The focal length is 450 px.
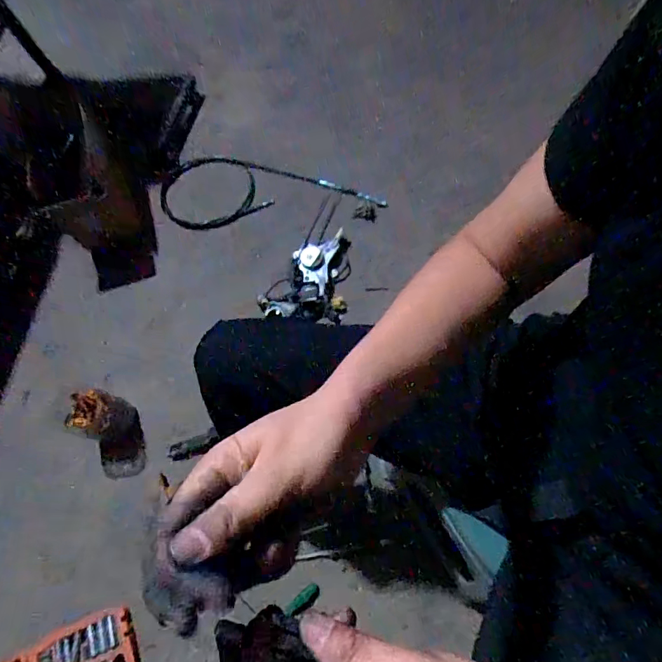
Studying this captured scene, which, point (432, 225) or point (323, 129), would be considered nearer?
point (323, 129)

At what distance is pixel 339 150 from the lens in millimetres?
973

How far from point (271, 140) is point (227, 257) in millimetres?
301

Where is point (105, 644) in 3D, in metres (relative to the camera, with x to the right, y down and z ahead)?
(-0.424, 0.590, 0.853)

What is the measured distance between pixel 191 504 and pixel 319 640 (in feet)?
0.285

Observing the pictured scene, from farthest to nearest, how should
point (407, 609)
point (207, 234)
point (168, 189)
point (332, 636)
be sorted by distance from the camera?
point (207, 234) → point (168, 189) → point (407, 609) → point (332, 636)

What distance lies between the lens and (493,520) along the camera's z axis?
570 mm

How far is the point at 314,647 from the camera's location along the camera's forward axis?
8.29 inches

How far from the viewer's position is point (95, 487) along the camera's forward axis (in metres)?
0.973

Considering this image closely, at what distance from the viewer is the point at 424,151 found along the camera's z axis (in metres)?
0.995

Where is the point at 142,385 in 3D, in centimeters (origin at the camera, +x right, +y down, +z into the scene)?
(-44.6, 12.9, 107.3)

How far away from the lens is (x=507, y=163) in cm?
107.0

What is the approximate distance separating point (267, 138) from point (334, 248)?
29.1cm

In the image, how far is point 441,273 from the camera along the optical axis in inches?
14.40

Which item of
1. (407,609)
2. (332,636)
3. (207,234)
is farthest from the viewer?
(207,234)

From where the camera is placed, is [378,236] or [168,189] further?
[378,236]

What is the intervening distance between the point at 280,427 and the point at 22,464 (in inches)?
37.05

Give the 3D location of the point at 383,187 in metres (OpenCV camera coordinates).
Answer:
(0.132, -0.361, 1.142)

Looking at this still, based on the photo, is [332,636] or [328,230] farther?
[328,230]

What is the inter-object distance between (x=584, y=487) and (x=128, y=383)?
0.949m

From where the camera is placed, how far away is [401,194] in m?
1.117

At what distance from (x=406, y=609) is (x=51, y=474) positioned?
76.2cm

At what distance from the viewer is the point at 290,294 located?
1049mm
